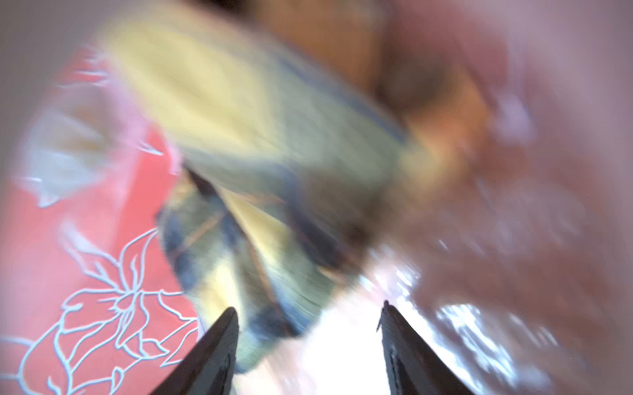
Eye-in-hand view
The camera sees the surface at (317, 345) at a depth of 0.161 meters.
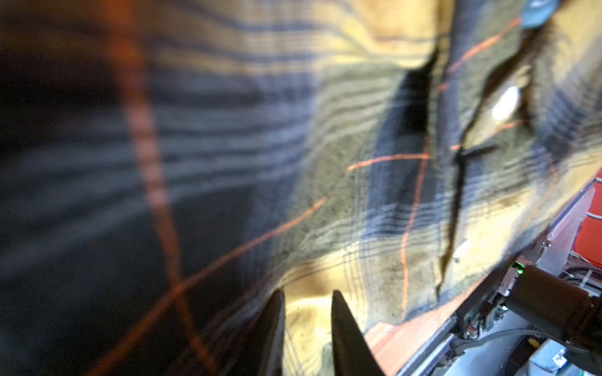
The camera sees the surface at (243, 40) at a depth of 0.045 meters.
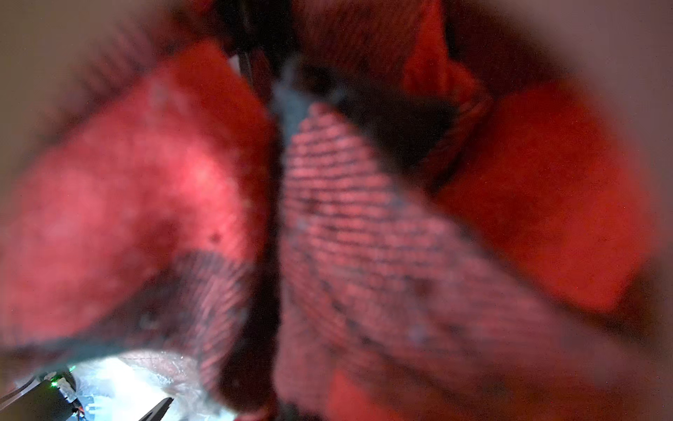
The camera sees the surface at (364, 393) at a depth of 0.055 meters.
